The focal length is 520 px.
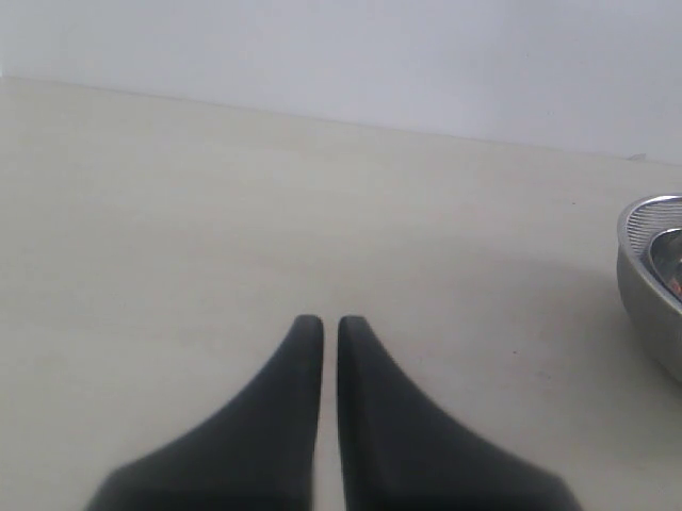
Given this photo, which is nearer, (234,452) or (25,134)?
(234,452)

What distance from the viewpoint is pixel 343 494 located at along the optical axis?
0.25 metres

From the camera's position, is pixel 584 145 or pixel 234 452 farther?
pixel 584 145

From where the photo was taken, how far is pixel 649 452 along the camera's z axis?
29.4 cm

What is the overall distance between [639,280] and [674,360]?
0.05 meters

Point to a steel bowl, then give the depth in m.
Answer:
(651,282), 0.299 m

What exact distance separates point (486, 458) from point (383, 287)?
32.6 cm

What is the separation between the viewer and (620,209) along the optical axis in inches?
20.76

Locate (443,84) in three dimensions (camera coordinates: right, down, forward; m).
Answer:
(0.119, -0.168, 0.600)

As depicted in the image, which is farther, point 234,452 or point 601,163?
point 601,163

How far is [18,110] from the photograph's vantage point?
57.2cm

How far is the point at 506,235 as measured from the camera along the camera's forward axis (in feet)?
1.52

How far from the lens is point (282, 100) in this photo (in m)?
0.63

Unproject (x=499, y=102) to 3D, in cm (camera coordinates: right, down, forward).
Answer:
(18.4, -14.8, 60.6)

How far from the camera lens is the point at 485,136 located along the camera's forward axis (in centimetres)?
63.2

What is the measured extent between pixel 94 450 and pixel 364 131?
0.46 metres

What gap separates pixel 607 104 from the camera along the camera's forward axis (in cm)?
59.6

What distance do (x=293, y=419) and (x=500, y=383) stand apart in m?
0.28
